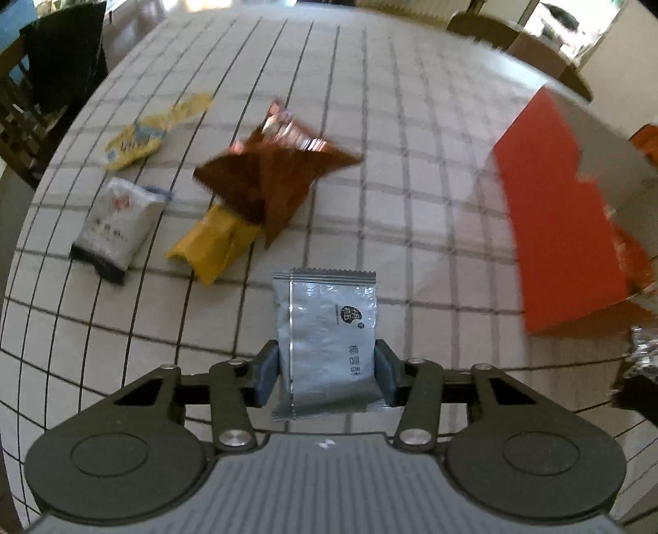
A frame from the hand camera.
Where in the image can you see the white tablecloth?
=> (411, 173)
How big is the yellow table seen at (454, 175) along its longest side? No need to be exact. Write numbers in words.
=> Not in view.
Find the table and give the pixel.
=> (411, 206)
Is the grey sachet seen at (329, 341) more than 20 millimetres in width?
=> Yes.
